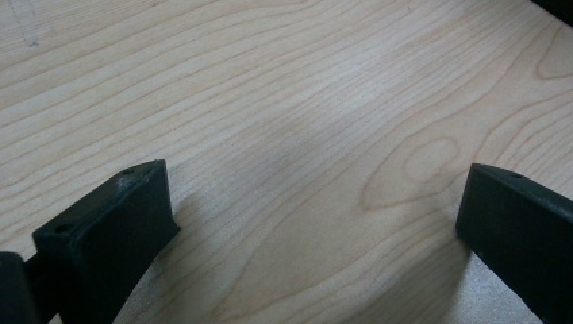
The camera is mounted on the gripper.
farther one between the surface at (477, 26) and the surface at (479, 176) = The surface at (477, 26)
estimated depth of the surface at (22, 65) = 12.4 centimeters
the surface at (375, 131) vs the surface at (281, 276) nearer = The surface at (281, 276)
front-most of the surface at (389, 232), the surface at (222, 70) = The surface at (389, 232)
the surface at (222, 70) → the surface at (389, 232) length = 9.1 centimeters
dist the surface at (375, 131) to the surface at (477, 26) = 8.0 centimeters
